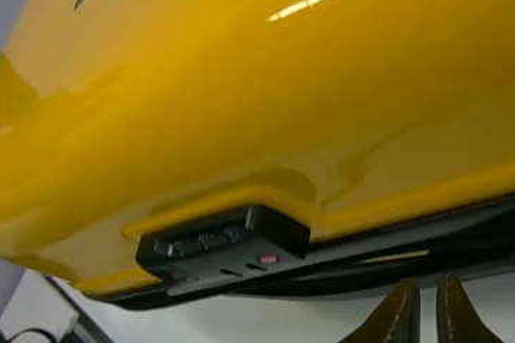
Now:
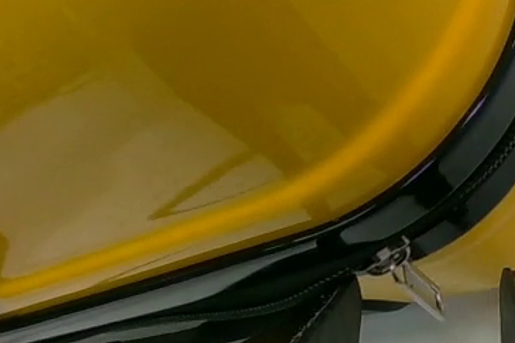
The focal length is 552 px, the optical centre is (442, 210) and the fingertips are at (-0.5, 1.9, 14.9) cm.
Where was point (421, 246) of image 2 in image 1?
out of view
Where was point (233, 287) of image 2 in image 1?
[491, 219]
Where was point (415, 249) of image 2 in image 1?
out of view
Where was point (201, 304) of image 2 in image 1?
[461, 232]
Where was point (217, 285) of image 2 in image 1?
[479, 218]
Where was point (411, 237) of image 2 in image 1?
out of view
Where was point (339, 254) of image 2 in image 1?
out of view
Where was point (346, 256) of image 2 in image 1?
out of view
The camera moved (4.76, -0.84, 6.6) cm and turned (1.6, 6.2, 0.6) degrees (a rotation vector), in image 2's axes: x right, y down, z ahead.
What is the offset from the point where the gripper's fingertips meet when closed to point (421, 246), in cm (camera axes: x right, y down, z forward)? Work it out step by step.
Same point in image 1: out of view, so can't triangulate
Depth ≈ 13.8 cm
Right of the camera = (x - centre x) · depth / focal length = (421 - 442) · 13.8 / 552 = -0.5 cm
Down from the camera = (y - centre y) · depth / focal length = (246 - 210) · 13.8 / 552 = 0.9 cm
Offset = (right, down, depth) - fingertips = (-0.5, 0.9, 13.8) - (-0.5, 1.9, 14.9) = (0.0, -1.0, -1.1) cm
Between the fingers? maybe
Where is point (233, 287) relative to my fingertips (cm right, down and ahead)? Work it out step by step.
Same point in image 1: (491, 219)
Lens distortion: small
Without the rotation = (491, 219) rotated by (-1.6, -6.2, -0.6) degrees = (431, 234)
Disparity in x = 431 - 233 = 198 px
Pixels from centre = 431 - 442 = -11 px
Depth = (focal length · move right - pixels from centre · move ahead) / disparity = (552 · 4.76 - (-11) · 6.6) / 198 = (2627.52 - (-72.6)) / 198 = 2700.12 / 198 = 13.6 cm
Right of the camera = (x - centre x) · depth / focal length = (233 - 442) · 13.6 / 552 = -5.1 cm
Down from the camera = (y - centre y) · depth / focal length = (287 - 210) · 13.6 / 552 = 1.9 cm
Offset = (right, down, depth) - fingertips = (-5.1, 1.9, 13.6) - (-0.5, 1.9, 14.9) = (-4.6, 0.0, -1.3) cm
Between the fingers? maybe
